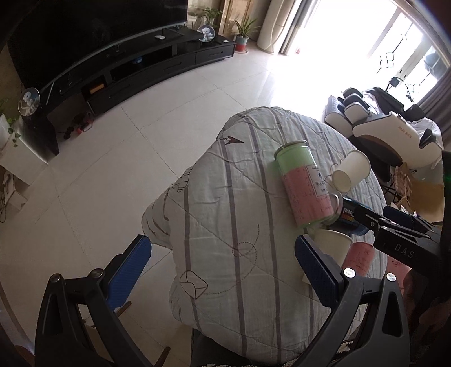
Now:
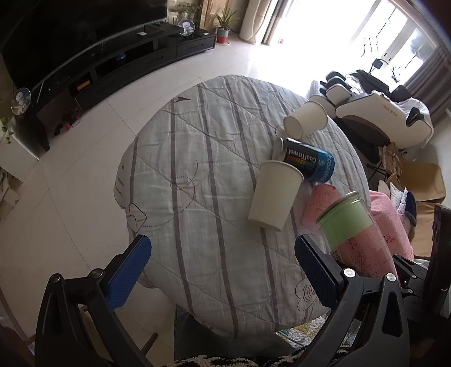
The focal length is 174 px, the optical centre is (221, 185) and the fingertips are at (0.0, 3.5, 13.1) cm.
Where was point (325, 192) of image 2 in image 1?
[365, 250]
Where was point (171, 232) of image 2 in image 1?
[234, 298]
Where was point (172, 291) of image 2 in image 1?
[229, 343]
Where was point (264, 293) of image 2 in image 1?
[305, 334]
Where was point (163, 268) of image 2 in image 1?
[223, 327]
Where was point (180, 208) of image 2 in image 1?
[243, 275]
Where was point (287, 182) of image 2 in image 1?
[342, 249]
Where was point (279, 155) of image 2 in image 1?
[334, 214]
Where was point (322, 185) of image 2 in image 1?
[362, 243]
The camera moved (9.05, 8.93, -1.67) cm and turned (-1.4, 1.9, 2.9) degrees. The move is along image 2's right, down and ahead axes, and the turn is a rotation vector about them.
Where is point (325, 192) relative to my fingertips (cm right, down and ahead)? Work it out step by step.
Same point in image 1: (365, 250)
Lens distortion: too large to triangulate
Depth by eye ≈ 24.6 cm
Right of the camera ≈ 17.0 cm
Down from the camera ≈ 1.1 cm
Offset = (right, down, depth) − fingertips = (17.0, 1.1, 24.6) − (0.0, 3.5, 13.1) = (17.0, -2.4, 11.5) cm
Would the fingertips close on that exact spot? no
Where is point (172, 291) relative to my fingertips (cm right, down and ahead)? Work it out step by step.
Same point in image 1: (229, 343)
Lens distortion: too large to triangulate
Depth by eye ≈ 21.0 cm
Right of the camera ≈ -7.1 cm
Down from the camera ≈ 15.2 cm
Offset = (right, down, depth) − fingertips = (-7.1, 15.2, 21.0) − (0.0, 3.5, 13.1) = (-7.1, 11.7, 7.9) cm
Would the fingertips close on that exact spot? no
